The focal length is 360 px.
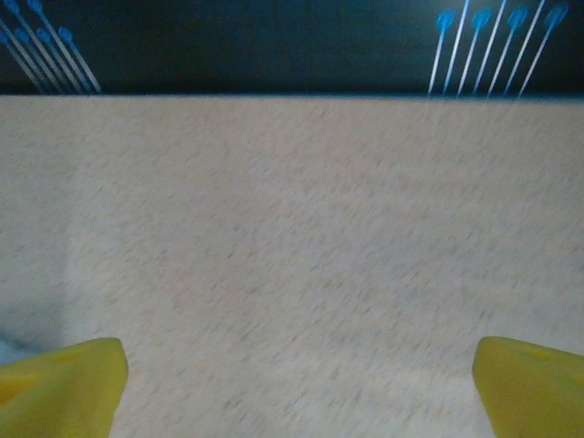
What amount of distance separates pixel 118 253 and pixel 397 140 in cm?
33.4

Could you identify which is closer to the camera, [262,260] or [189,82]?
[262,260]

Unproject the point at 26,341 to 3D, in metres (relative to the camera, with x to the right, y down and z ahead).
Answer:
(-0.248, 0.110, 0.327)

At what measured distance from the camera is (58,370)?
73 mm

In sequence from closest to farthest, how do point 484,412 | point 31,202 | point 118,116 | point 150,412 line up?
point 484,412 < point 150,412 < point 31,202 < point 118,116

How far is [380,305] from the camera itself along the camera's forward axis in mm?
307

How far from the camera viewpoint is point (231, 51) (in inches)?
18.73

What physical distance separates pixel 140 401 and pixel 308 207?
23.1 cm

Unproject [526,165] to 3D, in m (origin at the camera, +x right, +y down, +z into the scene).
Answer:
(0.247, -0.060, 0.374)

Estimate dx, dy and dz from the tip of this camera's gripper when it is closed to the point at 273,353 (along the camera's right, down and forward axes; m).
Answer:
(-0.018, 0.074, 0.202)

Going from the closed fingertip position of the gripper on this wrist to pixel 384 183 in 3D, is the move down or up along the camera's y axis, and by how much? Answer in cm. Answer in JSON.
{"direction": "up", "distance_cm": 7.6}

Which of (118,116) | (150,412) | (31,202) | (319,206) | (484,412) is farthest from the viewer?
(118,116)

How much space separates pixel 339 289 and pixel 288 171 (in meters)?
0.156

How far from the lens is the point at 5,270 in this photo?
37.8 cm

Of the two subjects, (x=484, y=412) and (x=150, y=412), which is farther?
(x=150, y=412)

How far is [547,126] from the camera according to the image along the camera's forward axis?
402mm

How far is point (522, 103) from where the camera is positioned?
1.406ft

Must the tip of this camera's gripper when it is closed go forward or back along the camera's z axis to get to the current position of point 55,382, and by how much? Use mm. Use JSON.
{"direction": "back", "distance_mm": 24}

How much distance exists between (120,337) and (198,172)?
0.654 ft

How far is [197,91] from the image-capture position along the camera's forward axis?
537 millimetres

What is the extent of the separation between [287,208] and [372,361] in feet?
0.568

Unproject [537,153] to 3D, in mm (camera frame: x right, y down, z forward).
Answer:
(263, -74, 381)

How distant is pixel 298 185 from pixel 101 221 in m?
0.226

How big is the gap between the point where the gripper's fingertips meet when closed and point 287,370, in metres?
0.210

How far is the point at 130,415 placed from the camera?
0.280 m

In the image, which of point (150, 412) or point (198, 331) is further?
point (198, 331)

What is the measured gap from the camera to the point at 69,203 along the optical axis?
42.3cm
